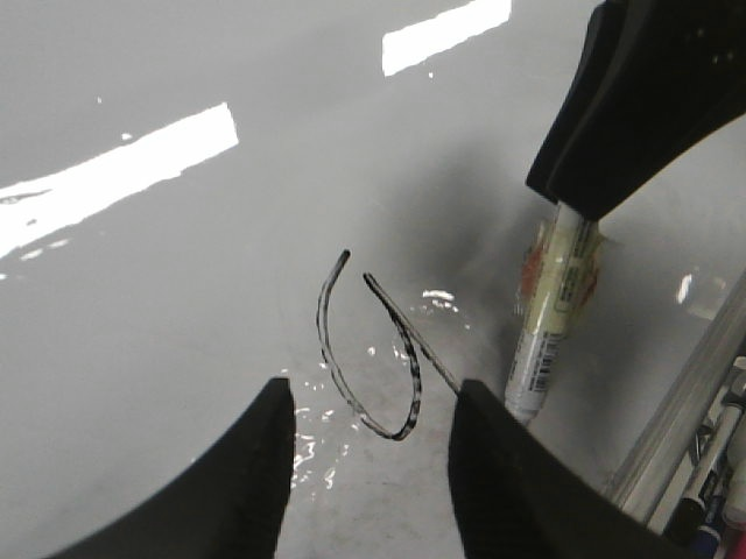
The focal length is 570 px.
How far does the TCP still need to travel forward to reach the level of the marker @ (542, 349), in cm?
About 8.2 cm.
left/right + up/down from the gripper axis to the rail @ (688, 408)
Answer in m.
In the gripper's own frame, pointing the fingers straight at the rail @ (688, 408) calls for a shift of 0.160 m to the right and 0.101 m down.
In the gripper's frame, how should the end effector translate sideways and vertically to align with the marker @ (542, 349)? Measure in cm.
You'd move 6.1 cm to the right and 3.1 cm down.
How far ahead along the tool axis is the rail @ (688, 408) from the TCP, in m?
Something like 0.145 m.
